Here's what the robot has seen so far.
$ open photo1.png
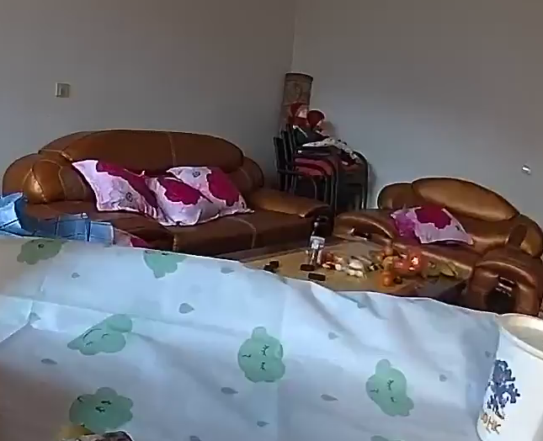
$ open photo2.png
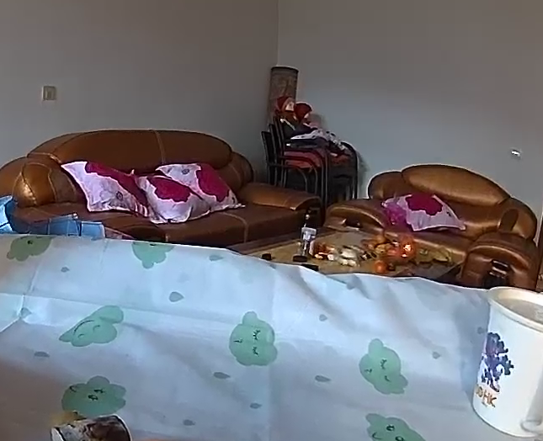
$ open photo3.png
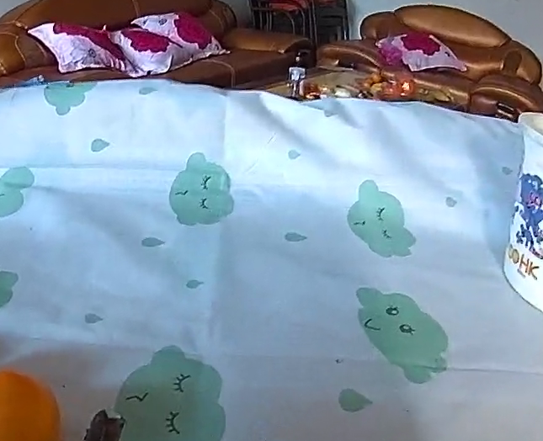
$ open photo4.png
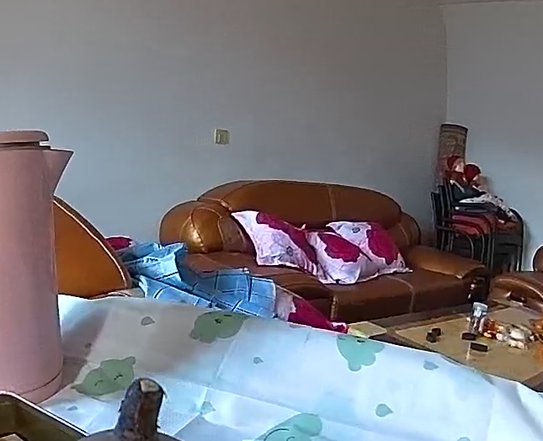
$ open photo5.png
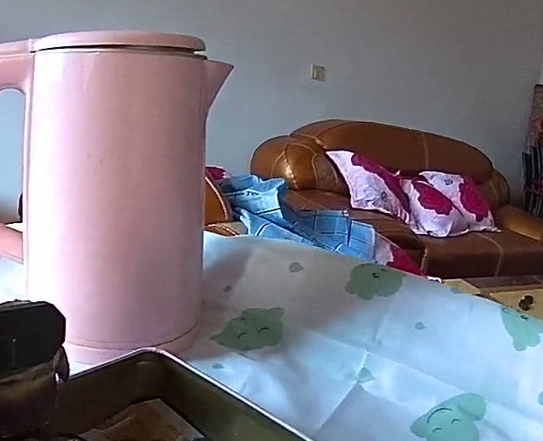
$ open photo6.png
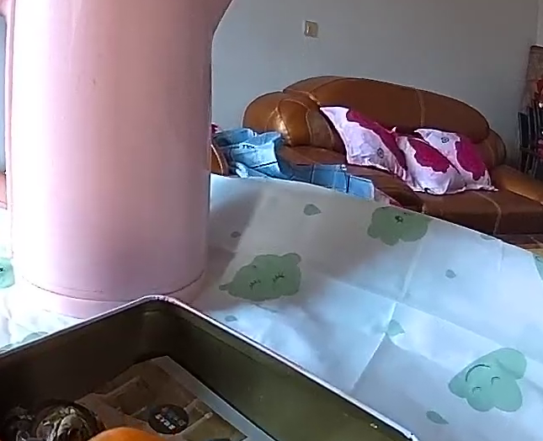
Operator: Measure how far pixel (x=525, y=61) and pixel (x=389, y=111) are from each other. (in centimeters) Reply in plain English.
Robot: Approximately 212cm.
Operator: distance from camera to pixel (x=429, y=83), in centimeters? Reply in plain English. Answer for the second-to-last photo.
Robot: Close to 345cm.
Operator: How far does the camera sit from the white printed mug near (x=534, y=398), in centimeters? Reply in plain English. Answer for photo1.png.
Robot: Looks like 34cm.
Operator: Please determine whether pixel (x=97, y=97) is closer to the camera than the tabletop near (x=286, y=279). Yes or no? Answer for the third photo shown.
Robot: no
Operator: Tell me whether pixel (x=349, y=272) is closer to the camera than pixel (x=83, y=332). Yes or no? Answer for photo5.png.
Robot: no
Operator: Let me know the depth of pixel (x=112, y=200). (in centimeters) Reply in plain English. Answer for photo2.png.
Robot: Approximately 249cm.
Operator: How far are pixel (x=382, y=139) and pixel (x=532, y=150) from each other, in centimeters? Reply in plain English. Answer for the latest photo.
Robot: Approximately 203cm.
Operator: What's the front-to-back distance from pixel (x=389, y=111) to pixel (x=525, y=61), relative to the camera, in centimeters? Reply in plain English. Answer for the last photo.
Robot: Pixel (x=525, y=61) is farther by 111cm.
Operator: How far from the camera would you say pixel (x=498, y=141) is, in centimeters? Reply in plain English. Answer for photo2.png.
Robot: That's 399cm.
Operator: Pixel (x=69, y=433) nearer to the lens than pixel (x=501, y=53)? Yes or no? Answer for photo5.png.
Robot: yes
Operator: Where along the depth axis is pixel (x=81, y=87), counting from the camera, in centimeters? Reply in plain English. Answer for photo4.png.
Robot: It's about 251cm away.
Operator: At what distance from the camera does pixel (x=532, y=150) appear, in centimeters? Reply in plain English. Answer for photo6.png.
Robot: The camera is 375cm from pixel (x=532, y=150).
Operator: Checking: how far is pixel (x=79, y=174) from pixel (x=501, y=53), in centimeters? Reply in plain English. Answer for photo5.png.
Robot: About 430cm, straight-line.
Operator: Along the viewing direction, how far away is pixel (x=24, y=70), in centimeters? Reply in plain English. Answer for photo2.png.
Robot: It's about 271cm away.
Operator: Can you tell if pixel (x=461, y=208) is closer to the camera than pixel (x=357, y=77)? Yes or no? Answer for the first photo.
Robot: yes
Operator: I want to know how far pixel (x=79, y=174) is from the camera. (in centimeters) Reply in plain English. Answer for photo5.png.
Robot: It's 31cm away.
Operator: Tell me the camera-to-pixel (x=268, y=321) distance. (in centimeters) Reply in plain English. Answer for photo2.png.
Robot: The camera is 48cm from pixel (x=268, y=321).
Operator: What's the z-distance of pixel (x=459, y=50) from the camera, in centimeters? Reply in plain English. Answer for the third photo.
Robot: I'd estimate 334cm.
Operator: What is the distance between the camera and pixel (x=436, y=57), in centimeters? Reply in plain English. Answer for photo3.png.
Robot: The camera is 316cm from pixel (x=436, y=57).
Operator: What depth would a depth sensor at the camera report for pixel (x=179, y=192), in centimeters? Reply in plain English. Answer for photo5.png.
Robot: It's about 34cm away.
